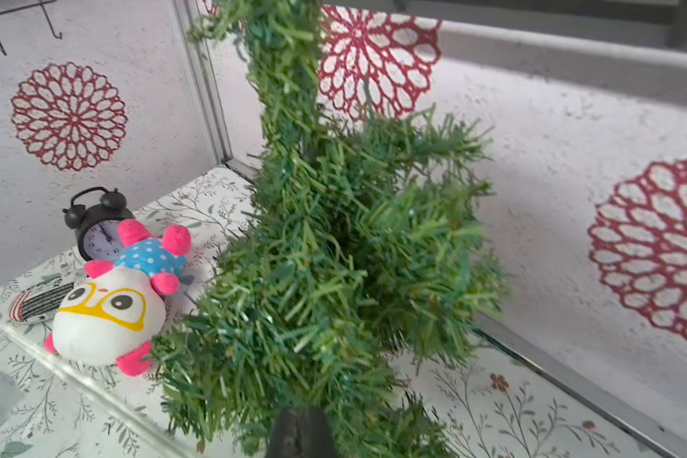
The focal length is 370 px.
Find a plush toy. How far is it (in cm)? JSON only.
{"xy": [111, 313], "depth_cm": 42.1}
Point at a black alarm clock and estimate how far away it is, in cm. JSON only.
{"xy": [96, 220], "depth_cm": 54.7}
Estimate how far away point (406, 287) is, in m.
0.176
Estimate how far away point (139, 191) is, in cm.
75.3
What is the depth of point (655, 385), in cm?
36.1
